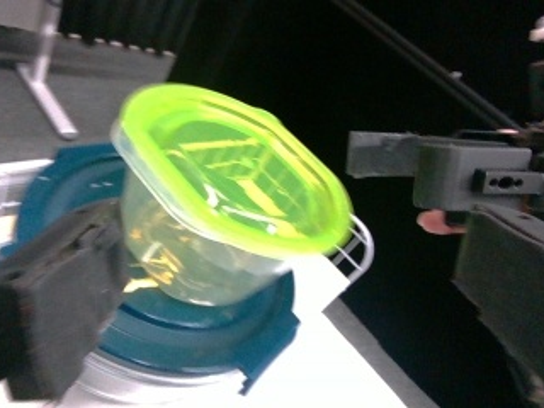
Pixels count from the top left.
**Which one is more in the foreground, the spot at [419, 260] or the spot at [512, 73]?
[1] the spot at [512, 73]
[2] the spot at [419, 260]**
[1] the spot at [512, 73]

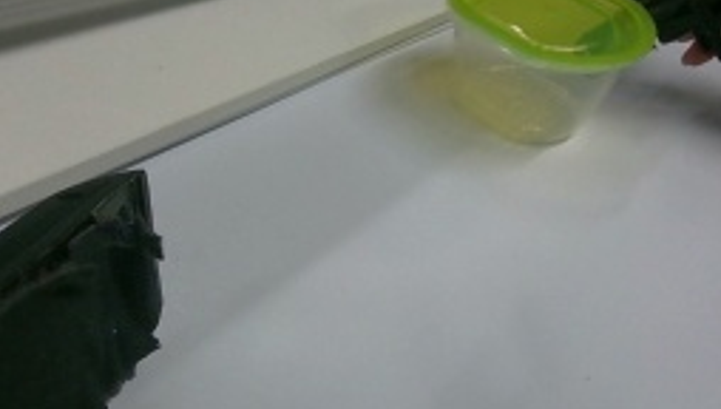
**Which one is more in the foreground, the lime-green lid seen at [549, 12] or the spot at [333, 330]?
[1] the spot at [333, 330]
[2] the lime-green lid seen at [549, 12]**
[1] the spot at [333, 330]

